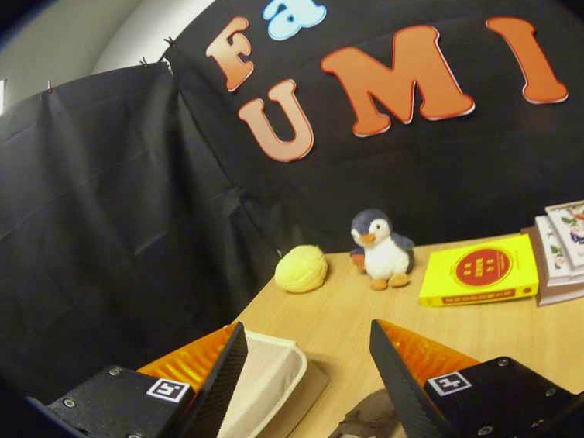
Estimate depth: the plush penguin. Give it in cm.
62.7 cm.

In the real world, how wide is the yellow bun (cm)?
15.5 cm.

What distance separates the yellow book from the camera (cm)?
44.9 cm.

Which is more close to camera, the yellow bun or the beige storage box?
The beige storage box.

